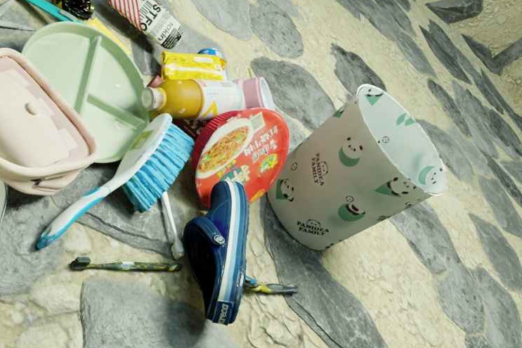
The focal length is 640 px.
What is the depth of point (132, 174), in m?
0.88
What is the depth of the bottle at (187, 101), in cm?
105.6
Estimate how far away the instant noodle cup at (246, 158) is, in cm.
107.0
